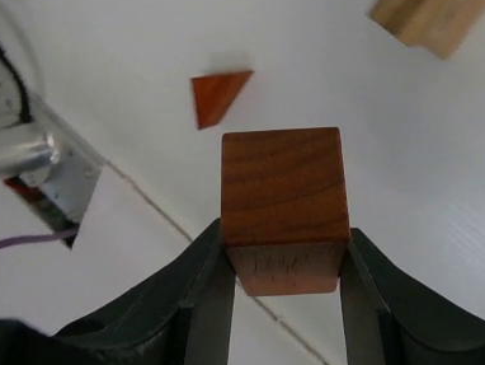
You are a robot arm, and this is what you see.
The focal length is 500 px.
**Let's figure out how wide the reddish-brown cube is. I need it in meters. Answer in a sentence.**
The width of the reddish-brown cube is 0.030 m.

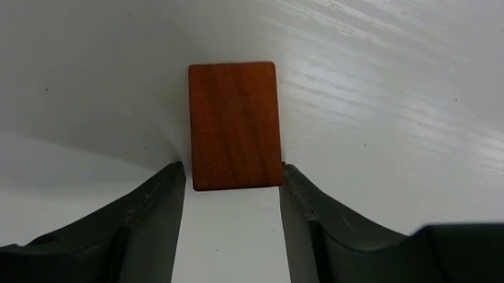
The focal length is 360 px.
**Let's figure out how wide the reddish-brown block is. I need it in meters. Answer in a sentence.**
The width of the reddish-brown block is 0.029 m.

